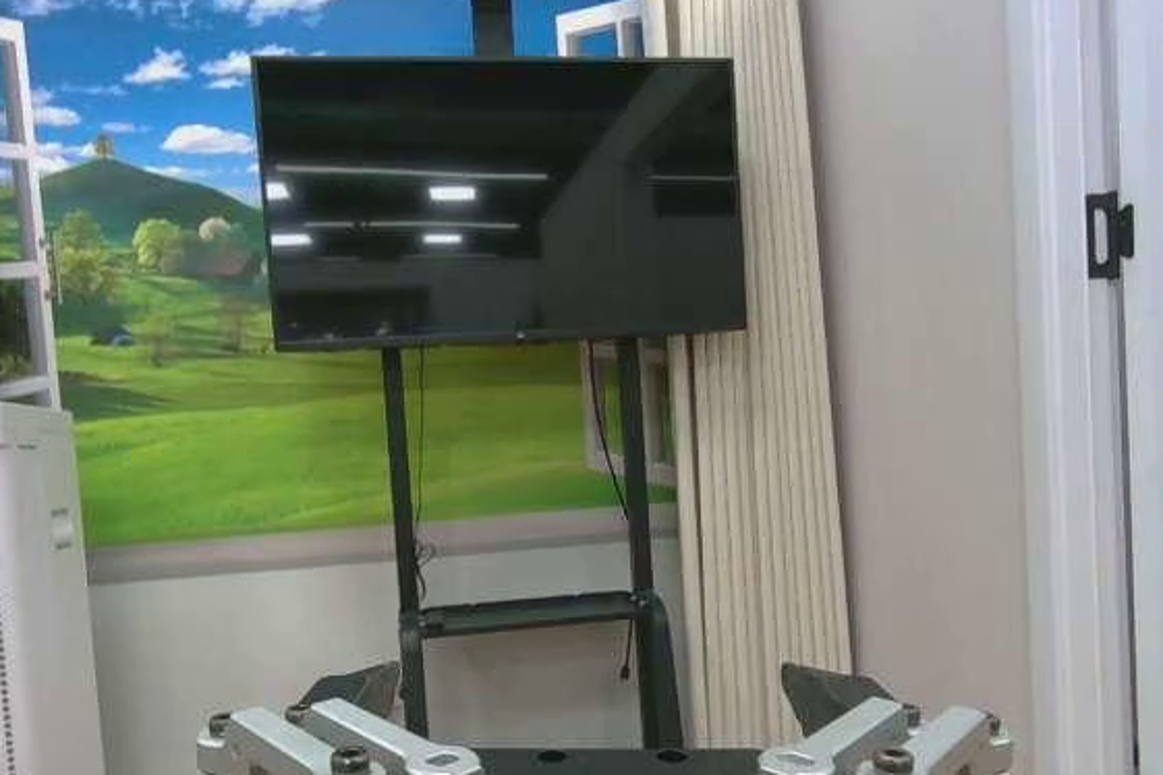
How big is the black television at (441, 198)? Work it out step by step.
True size ≈ 96.2 cm
Edges: (264, 205), (738, 187)
Apparent size = √((738 - 264)² + (205 - 187)²) = 474 px
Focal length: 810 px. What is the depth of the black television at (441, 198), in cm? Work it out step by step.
Distance from the camera = focal length · true size / apparent size = 810 · 96.2 / 474 = 164.4 cm
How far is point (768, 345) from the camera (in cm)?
181.4
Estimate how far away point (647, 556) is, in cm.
183.2
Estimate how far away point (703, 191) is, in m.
1.697
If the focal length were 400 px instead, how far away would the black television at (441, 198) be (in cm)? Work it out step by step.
Distance from the camera = focal length · true size / apparent size = 400 · 96.2 / 474 = 81.2 cm
